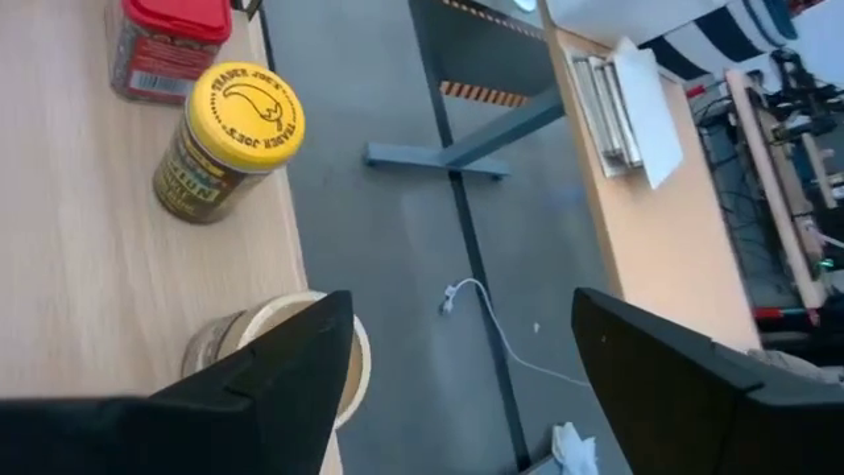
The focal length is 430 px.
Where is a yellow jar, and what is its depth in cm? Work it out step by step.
Pixel: (239, 136)
Opposite edges: (181, 122), (274, 168)
Size in pixels = sqrt((274 - 181)^2 + (168 - 122)^2) = 104 px
Real size ≈ 4.3 cm
Distance = focal length * real size / size in pixels = 430 * 4.3 / 104 = 17.8 cm
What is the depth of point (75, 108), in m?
0.236
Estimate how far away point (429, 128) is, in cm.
161.5
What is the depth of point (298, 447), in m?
0.077
